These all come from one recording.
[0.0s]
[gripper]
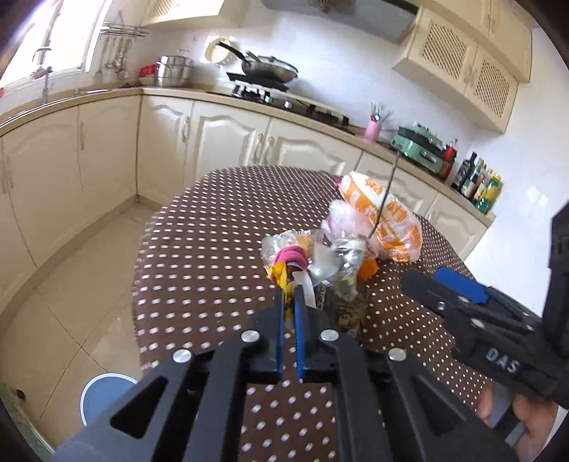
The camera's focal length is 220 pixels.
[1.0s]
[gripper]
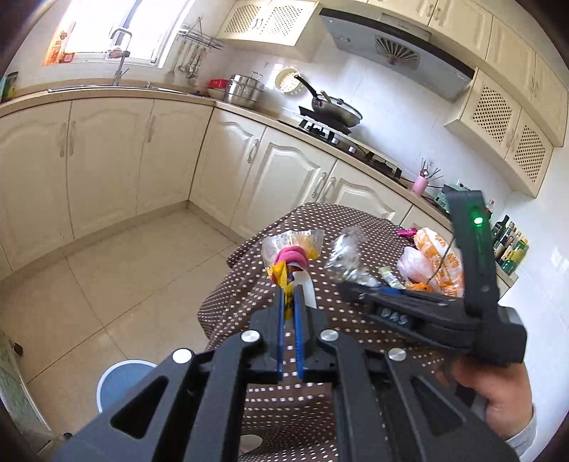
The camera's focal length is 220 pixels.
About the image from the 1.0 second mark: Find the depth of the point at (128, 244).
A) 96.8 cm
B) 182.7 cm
A)
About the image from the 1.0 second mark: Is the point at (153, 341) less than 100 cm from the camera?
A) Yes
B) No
A)
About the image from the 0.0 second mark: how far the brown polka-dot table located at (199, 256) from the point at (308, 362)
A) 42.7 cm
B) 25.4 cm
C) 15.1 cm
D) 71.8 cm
C)
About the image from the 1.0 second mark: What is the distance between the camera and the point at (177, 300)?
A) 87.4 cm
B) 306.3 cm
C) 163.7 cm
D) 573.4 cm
A)
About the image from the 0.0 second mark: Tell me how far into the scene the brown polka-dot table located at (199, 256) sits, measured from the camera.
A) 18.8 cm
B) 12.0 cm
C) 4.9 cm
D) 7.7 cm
A)
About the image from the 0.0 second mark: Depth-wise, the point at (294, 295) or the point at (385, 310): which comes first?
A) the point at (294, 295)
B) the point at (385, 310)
A)
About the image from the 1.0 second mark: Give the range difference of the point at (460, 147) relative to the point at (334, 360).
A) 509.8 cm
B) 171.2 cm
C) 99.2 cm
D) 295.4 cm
C)
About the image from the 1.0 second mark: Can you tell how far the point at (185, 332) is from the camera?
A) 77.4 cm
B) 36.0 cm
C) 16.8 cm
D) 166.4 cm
A)
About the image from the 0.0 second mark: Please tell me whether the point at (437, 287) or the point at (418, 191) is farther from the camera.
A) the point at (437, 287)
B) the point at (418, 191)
B)
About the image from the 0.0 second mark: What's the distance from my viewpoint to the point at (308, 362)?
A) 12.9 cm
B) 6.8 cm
B)
